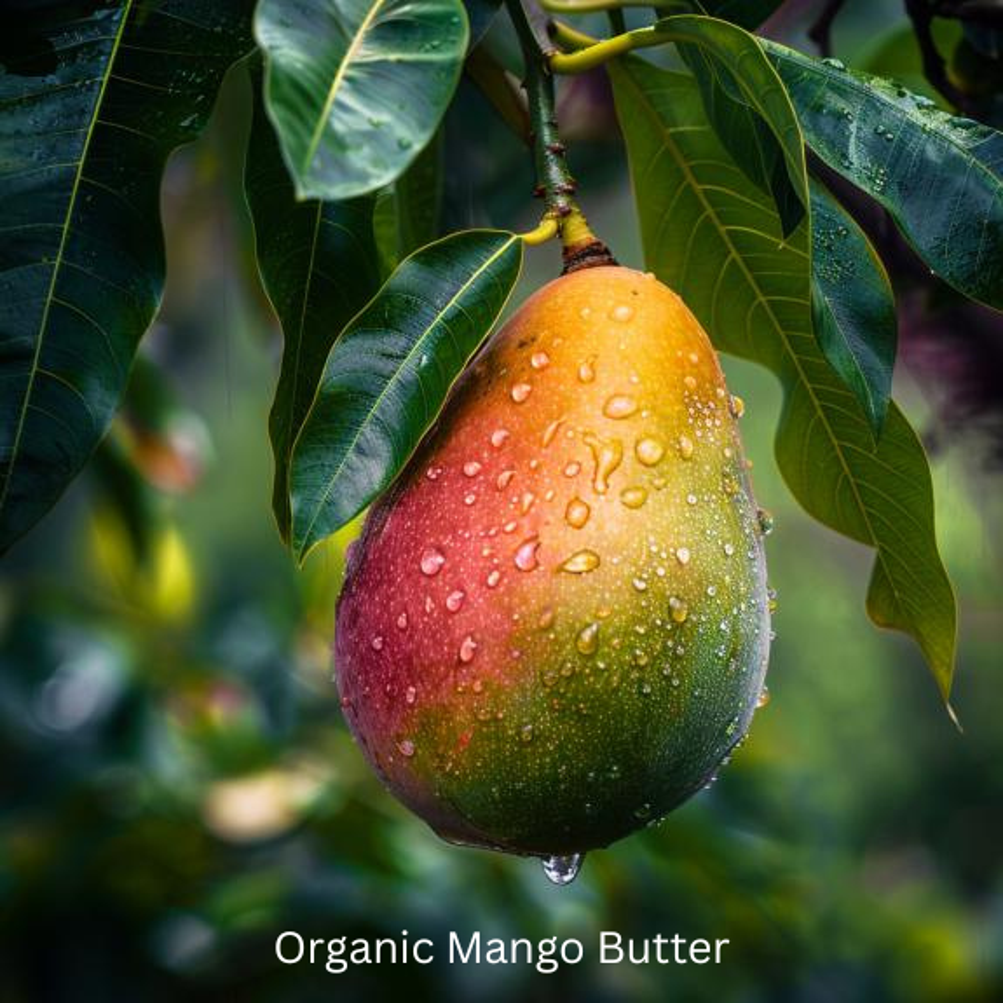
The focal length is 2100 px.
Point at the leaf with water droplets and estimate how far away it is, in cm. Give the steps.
Location: (780, 335)
Opposite edges: (623, 63), (948, 691)
Size in the image = √((948 - 623)² + (691 - 63)²) = 707 px
Actual size ≈ 15.9 cm
Distance from the camera = focal length · actual size / size in the image = 2100 · 15.9 / 707 = 47.2 cm
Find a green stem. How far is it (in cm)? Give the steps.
Location: (602, 49)
Opposite edges: (550, 63), (665, 34)
Size in the image = √((665 - 550)² + (63 - 34)²) = 119 px
Actual size ≈ 2.5 cm
Distance from the camera = focal length · actual size / size in the image = 2100 · 2.5 / 119 = 44.1 cm
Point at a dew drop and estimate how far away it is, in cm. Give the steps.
Location: (604, 459)
Opposite edges: (600, 438), (604, 492)
Size in the image = √((604 - 600)² + (492 - 438)²) = 54 px
Actual size ≈ 1.1 cm
Distance from the camera = focal length · actual size / size in the image = 2100 · 1.1 / 54 = 42.8 cm
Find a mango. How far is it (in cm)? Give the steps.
Location: (560, 581)
Opposite edges: (498, 848), (639, 272)
Size in the image = √((639 - 498)² + (848 - 272)²) = 593 px
Actual size ≈ 11.7 cm
Distance from the camera = focal length · actual size / size in the image = 2100 · 11.7 / 593 = 41.4 cm
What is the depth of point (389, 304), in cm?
41.2
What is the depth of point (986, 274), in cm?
40.9
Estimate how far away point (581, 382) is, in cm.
42.4
